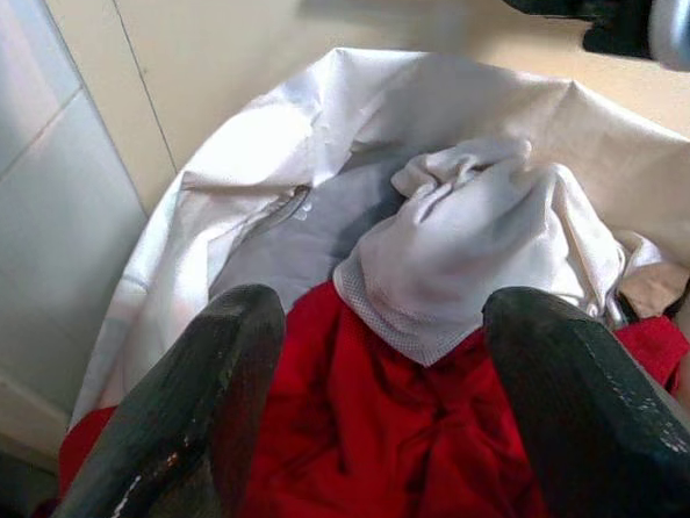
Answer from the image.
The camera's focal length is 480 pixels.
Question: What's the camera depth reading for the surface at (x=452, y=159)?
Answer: Approx. 0.306 meters.

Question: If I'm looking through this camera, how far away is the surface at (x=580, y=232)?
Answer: Approx. 0.314 meters.

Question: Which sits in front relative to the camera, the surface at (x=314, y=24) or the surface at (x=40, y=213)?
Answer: The surface at (x=314, y=24).

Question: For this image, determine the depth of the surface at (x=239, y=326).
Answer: Approx. 0.075 meters.

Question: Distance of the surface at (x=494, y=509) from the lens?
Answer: Approx. 0.251 meters.

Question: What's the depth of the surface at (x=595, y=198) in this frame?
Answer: Approx. 0.336 meters.

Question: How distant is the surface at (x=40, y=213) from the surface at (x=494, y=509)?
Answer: Approx. 0.409 meters.

